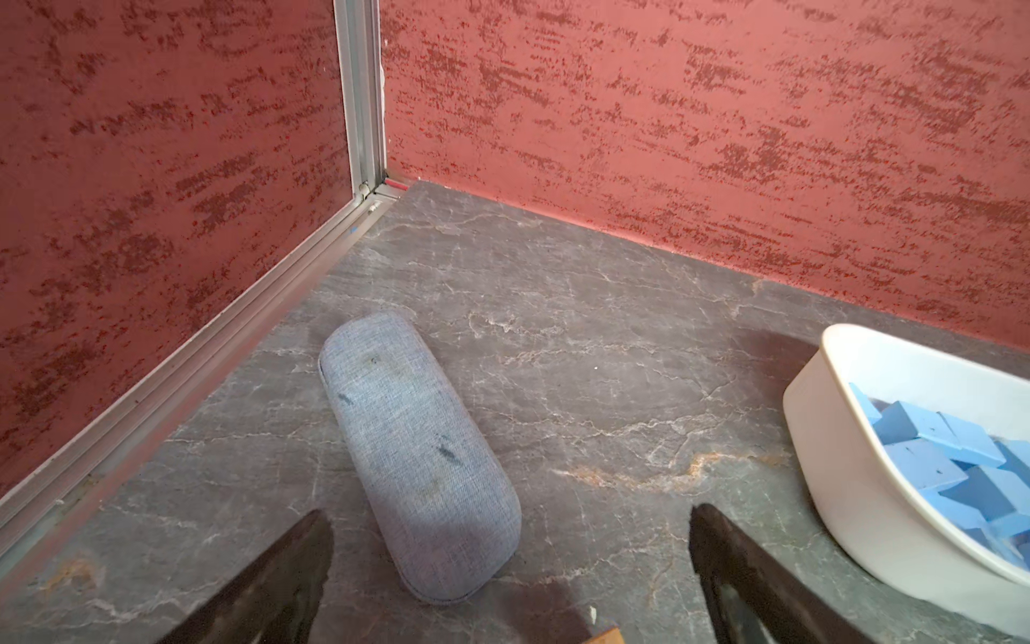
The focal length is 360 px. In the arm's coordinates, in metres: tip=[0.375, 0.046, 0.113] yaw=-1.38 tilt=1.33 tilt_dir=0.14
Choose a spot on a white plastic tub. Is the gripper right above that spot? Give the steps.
White plastic tub: pixel (903, 542)
Where the gripper would land: (468, 622)
Offset right in the picture ≈ 0.213 m
Offset up in the picture ≈ 0.029 m
Picture right, in the arm's axes = (cos(yaw), sin(yaw)) = (cos(-1.38), sin(-1.38)) = (0.190, -0.982)
Picture up, in the arm's axes = (-sin(yaw), cos(yaw)) = (0.982, 0.190)
Move = offset right * picture right + offset up * picture up = 0.213 * (0.190, -0.982) + 0.029 * (0.982, 0.190) = (0.069, -0.204) m
Target = tip + move = (0.375, 0.046) + (0.069, -0.204) = (0.444, -0.158) m
Length of the move = sqrt(0.069^2 + (-0.204)^2) = 0.215 m
Lined up (within 0.02 m)? 0.215 >= 0.02, so no
